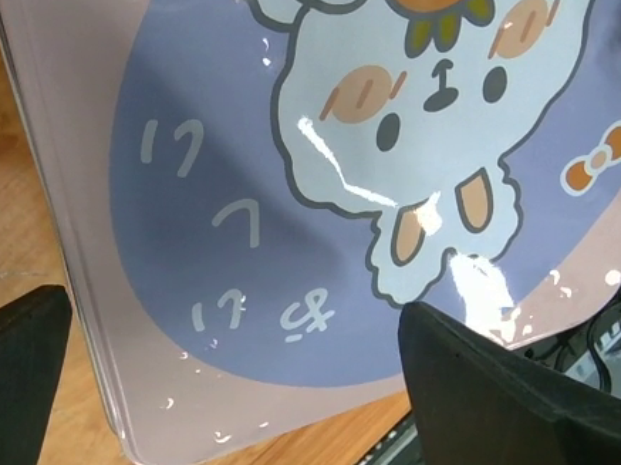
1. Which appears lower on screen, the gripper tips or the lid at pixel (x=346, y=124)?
The gripper tips
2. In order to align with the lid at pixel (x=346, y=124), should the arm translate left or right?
Right
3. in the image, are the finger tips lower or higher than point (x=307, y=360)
Higher
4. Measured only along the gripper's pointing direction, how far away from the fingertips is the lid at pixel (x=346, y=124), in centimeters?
2.5cm
